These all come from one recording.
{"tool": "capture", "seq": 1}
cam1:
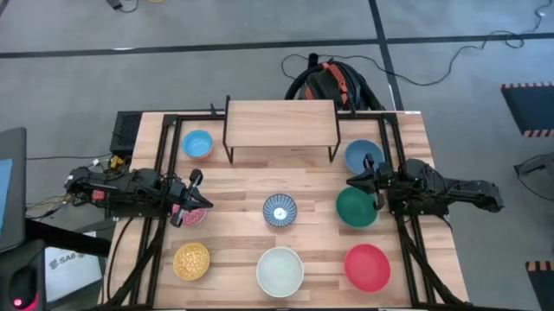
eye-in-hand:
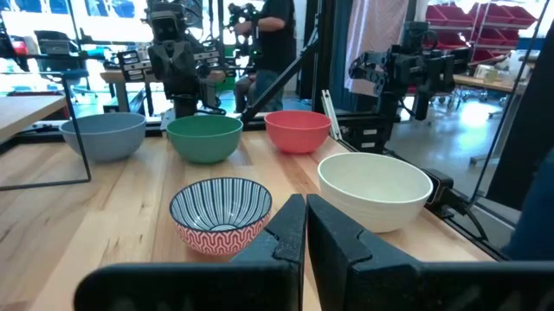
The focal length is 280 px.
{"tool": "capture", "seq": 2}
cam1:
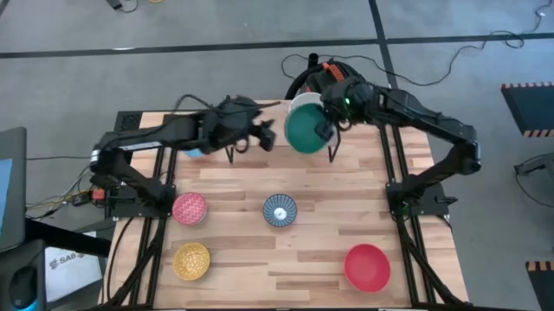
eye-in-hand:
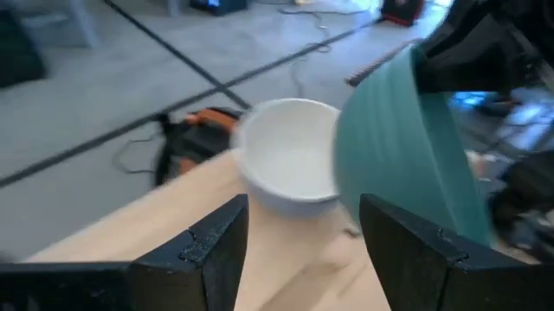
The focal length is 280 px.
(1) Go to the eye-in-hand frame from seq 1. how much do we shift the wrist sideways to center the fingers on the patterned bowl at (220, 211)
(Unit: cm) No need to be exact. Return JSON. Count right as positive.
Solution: {"right_cm": -9}
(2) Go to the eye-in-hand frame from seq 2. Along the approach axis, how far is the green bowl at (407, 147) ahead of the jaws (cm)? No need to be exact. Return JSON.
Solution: {"answer_cm": 4}
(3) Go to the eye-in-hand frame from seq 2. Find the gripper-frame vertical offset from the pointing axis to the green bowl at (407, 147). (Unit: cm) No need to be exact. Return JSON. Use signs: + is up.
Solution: {"up_cm": 1}
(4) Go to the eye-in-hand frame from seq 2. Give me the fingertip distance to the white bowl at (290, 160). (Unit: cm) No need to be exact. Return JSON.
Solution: {"answer_cm": 27}
